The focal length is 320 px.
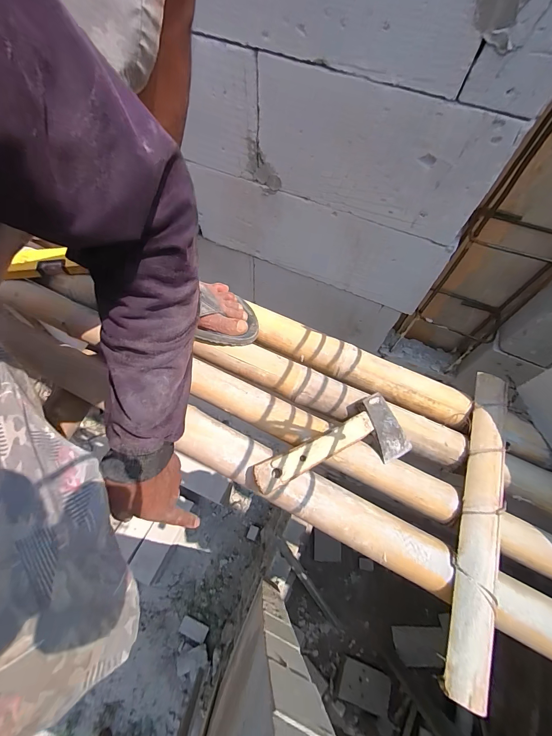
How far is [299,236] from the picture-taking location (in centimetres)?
71.6

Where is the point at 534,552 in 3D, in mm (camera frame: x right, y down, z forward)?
(354, 253, 432)

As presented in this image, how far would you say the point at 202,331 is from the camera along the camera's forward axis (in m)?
0.534

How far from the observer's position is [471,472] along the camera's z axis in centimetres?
46.2

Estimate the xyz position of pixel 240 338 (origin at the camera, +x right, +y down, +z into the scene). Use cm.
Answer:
(-6.1, -5.1, 54.1)

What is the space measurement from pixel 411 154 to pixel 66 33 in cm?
50.8

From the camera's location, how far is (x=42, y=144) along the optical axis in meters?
0.132

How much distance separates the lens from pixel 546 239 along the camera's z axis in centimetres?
60.9

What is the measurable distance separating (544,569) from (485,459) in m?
0.154

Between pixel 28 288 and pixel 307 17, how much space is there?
24.23 inches

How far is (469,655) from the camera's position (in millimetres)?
360

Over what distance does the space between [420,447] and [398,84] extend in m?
0.521

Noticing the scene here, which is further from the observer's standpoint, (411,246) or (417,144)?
(411,246)

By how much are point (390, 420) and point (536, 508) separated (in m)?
0.256

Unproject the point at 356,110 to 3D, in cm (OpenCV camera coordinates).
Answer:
(12.2, -39.0, 47.8)

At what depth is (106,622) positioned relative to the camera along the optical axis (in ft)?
0.709

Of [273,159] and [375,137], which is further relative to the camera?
[273,159]

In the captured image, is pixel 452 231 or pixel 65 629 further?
pixel 452 231

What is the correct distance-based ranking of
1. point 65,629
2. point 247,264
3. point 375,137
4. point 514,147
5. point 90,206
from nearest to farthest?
point 90,206, point 65,629, point 514,147, point 375,137, point 247,264

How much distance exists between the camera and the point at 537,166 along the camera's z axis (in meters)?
0.527

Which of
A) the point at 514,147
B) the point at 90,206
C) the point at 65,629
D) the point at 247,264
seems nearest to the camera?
the point at 90,206

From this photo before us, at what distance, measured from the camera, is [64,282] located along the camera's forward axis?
0.586 meters

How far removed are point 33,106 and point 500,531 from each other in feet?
1.959
